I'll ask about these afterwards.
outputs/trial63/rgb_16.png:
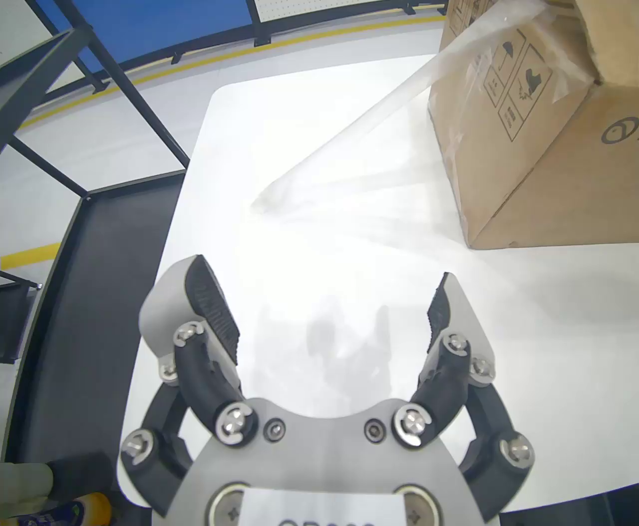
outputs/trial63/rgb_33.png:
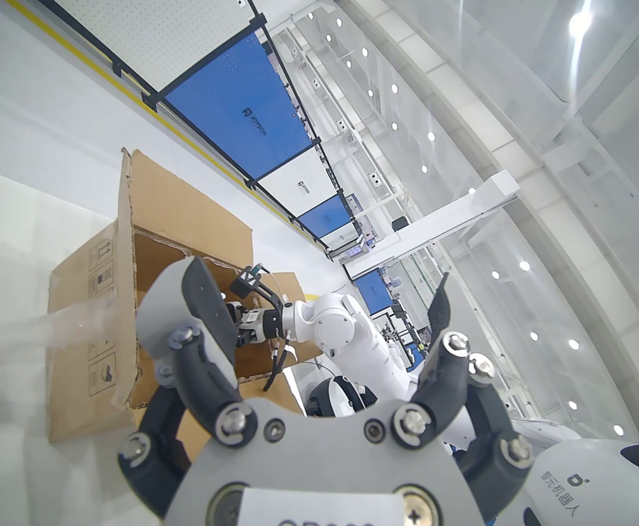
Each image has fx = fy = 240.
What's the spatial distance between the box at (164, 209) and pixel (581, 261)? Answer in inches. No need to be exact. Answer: Approximately 342 inches.
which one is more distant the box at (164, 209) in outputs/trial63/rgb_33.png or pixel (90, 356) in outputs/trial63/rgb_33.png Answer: The box at (164, 209) in outputs/trial63/rgb_33.png.
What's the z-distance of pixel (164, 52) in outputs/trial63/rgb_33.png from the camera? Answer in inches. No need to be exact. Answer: Approximately 65 inches.
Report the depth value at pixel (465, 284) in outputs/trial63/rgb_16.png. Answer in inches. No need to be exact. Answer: Approximately 9 inches.
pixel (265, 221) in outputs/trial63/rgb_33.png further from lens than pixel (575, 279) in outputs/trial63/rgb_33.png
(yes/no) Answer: No.
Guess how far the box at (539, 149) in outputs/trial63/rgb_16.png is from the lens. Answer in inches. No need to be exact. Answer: Approximately 5 inches.
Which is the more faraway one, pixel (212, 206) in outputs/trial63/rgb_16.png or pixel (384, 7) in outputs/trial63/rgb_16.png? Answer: Pixel (384, 7) in outputs/trial63/rgb_16.png.
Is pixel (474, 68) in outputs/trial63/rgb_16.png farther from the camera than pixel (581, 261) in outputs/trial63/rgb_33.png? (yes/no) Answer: No.
